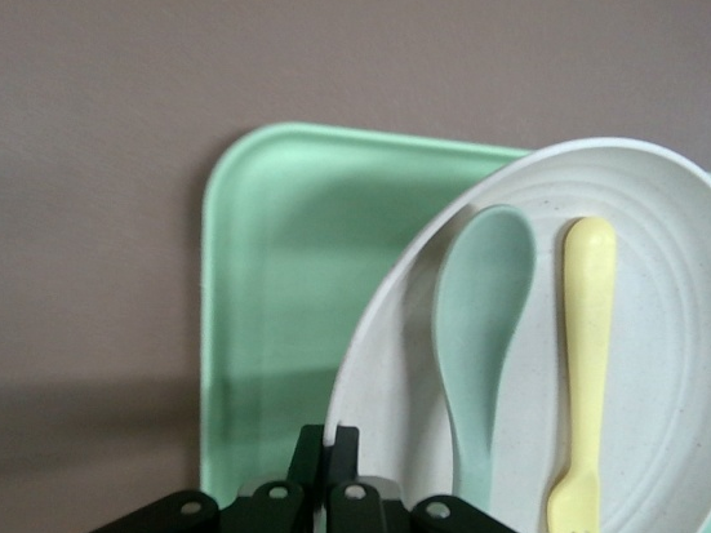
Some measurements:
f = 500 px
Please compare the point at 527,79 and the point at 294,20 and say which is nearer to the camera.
the point at 294,20
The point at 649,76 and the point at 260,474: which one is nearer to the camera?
the point at 260,474
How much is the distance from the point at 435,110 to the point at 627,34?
11.5cm
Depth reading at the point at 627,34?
24.8cm
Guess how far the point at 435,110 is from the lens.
21.8cm
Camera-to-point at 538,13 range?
22.9cm
